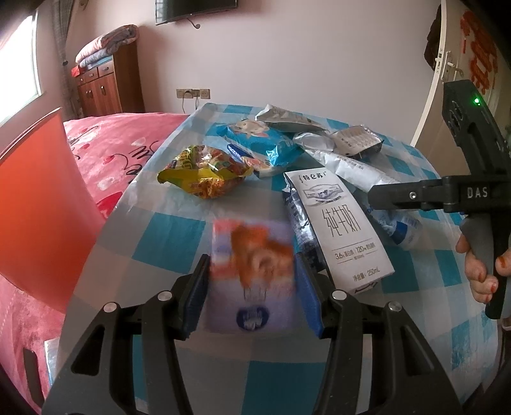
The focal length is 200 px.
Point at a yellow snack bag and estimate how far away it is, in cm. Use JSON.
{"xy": [204, 172], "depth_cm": 18.3}
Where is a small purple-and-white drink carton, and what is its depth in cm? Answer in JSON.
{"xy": [252, 268], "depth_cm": 9.8}
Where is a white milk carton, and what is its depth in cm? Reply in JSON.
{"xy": [338, 223], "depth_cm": 14.3}
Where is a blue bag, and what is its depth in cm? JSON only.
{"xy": [262, 143], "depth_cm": 21.2}
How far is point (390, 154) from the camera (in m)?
0.320
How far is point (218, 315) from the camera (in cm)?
8.3
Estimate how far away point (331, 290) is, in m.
0.076
